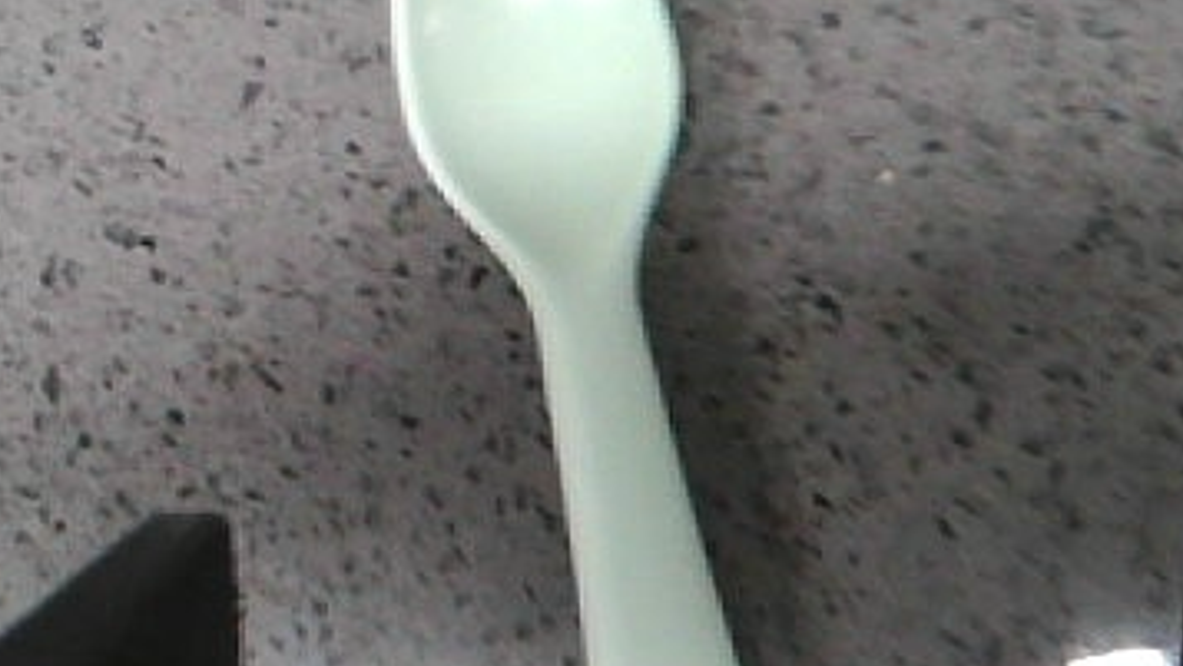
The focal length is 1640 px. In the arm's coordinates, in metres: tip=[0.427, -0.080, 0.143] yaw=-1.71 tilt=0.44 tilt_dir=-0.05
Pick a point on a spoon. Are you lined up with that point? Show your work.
Spoon: at (538, 74)
Spot straight below the gripper: (720, 476)
Gap right in the image ≈ -0.022 m
Gap up in the image ≈ 0.046 m
Image right, in the arm's axes = (cos(yaw), sin(yaw)) = (cos(-1.71), sin(-1.71)) = (-0.139, -0.990)
Image up, in the arm's axes = (-sin(yaw), cos(yaw)) = (0.990, -0.139)
Move = gap right × image right + gap up × image up = -0.022 × (-0.139, -0.990) + 0.046 × (0.990, -0.139) = (0.049, 0.015) m
New position = tip + move = (0.427, -0.080) + (0.049, 0.015) = (0.476, -0.065) m
Length of the move = √(0.049² + 0.015²) = 0.051 m
Lined up (within 0.02 m)? 0.051 ≥ 0.02, so no
